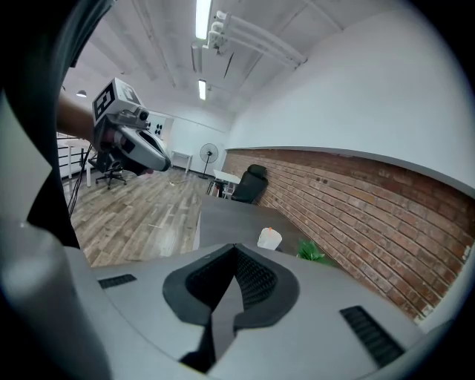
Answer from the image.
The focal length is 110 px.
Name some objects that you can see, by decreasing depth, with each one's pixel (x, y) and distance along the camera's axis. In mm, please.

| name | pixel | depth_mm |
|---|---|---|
| black standing fan | [208, 154] | 4203 |
| white table | [230, 178] | 2059 |
| black office chair | [252, 183] | 1616 |
| green plant | [308, 250] | 354 |

